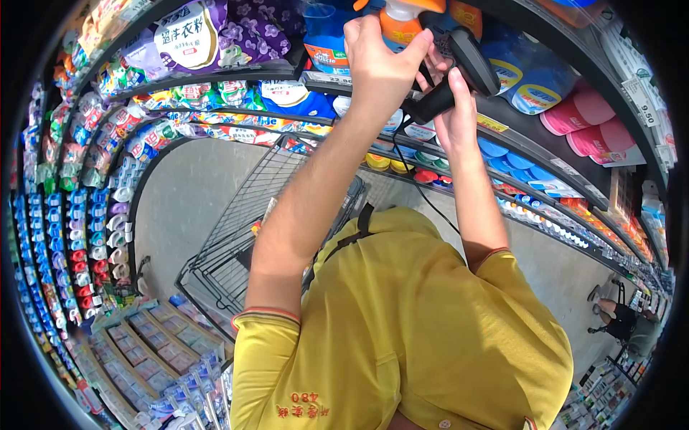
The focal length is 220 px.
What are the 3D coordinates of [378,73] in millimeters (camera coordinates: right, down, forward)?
(32, -142, 183)

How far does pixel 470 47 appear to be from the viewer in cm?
15.5

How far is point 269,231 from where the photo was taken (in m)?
0.253

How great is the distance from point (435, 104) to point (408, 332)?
0.305 meters

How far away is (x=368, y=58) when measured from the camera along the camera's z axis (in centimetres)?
18.3

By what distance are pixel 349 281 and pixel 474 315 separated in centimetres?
18.1

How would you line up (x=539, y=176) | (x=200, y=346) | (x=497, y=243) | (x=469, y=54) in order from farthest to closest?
(x=200, y=346)
(x=539, y=176)
(x=497, y=243)
(x=469, y=54)

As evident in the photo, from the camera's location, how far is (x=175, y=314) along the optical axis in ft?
4.390

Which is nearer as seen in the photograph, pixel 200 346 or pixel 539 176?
pixel 539 176

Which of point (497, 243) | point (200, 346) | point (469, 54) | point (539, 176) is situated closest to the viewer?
point (469, 54)

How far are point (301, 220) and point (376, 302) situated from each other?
0.446ft

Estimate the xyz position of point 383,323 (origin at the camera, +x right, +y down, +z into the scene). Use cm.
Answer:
(4.3, 12.0, 22.6)

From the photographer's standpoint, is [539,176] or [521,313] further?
[539,176]

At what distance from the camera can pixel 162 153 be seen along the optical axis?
1623 mm

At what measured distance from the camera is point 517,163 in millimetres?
461

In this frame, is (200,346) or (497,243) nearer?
(497,243)

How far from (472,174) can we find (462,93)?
125mm

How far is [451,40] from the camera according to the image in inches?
6.53

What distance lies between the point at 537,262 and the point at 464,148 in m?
1.915

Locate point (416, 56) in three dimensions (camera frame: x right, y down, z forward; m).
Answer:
(0.074, -0.169, 0.178)

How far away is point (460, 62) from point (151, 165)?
272.3 cm

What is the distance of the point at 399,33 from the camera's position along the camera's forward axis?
0.614ft

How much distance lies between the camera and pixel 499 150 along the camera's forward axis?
44.8 cm
